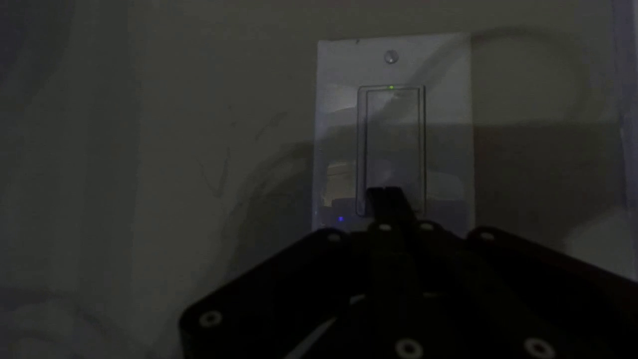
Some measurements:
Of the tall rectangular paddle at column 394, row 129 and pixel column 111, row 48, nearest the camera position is the tall rectangular paddle at column 394, row 129.
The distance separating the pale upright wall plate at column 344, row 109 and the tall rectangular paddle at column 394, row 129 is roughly 0.028 metres.
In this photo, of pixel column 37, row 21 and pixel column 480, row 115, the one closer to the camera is pixel column 480, row 115.
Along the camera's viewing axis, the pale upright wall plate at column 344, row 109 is 0.194 metres out.
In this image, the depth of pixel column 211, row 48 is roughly 0.217 metres.
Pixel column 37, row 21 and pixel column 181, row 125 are 0.137 metres apart.
